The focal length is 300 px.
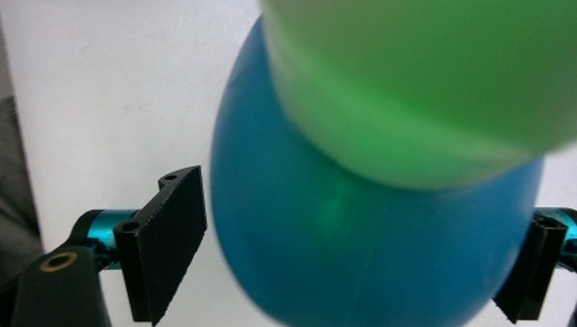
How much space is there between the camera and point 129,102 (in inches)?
9.25

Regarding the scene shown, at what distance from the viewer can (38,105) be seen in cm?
23.6

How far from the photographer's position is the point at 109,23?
10.30 inches

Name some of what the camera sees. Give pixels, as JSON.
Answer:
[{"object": "bottle", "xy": [354, 239]}]

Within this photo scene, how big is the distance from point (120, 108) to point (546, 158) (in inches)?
12.85

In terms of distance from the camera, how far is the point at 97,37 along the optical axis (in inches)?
10.11

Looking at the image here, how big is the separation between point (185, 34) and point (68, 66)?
10.1cm

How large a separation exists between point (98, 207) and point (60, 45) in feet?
0.509

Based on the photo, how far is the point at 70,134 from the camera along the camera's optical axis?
227 millimetres

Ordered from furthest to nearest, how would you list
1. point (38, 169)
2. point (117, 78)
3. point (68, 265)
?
point (117, 78) → point (38, 169) → point (68, 265)

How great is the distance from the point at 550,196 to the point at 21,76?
0.421m

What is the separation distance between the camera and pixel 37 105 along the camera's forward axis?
0.774 ft

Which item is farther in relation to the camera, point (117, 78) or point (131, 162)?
point (117, 78)

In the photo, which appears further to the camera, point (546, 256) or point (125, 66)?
point (125, 66)

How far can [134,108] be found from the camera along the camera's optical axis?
0.766 ft

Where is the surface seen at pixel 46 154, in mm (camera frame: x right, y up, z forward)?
(-183, 6, 222)

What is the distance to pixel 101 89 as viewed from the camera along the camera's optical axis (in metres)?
0.240

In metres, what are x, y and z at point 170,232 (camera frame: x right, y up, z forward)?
(-0.031, -0.018, 0.078)
